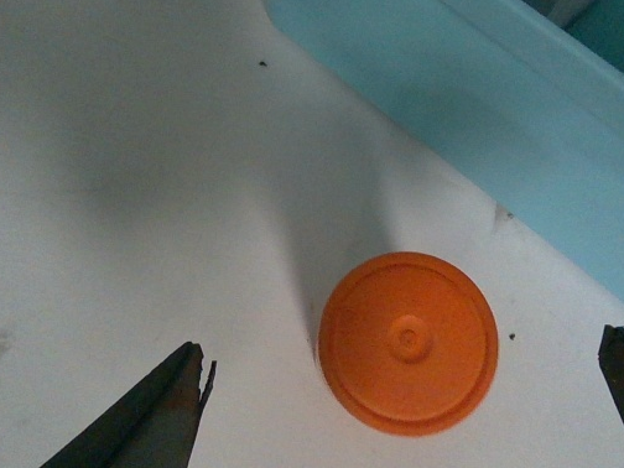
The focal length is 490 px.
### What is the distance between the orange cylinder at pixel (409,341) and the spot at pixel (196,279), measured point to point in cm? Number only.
11.1

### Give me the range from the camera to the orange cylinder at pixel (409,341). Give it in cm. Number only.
12.0

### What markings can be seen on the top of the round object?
It has a small raised ring at its center and a rim around its edge.

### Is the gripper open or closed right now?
It's open.

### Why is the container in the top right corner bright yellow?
It's light blue, not yellow.

